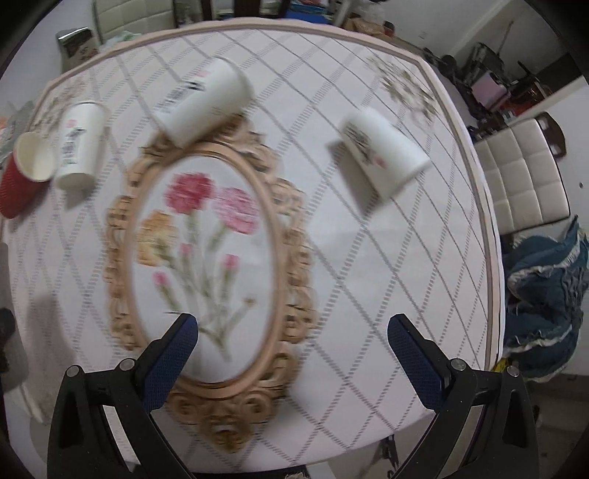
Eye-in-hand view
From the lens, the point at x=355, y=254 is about 22.3 cm away.
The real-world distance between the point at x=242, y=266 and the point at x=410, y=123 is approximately 31.0 cm.
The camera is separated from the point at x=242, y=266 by 20.1 cm.
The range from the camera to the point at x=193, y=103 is 15.7 cm.
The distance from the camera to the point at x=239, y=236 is 20.4 cm.
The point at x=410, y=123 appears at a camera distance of 27.0 cm.
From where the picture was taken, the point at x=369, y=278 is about 22.3 cm away.
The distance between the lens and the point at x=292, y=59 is 24.7 cm.
